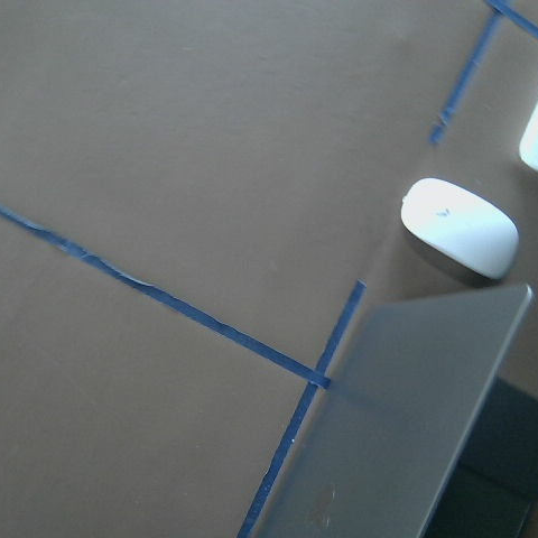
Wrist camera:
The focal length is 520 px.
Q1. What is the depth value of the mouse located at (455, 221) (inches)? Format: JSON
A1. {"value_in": 17.8}

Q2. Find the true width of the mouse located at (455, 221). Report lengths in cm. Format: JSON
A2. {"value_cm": 6.0}

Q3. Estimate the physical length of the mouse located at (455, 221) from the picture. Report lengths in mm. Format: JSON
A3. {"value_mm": 112}

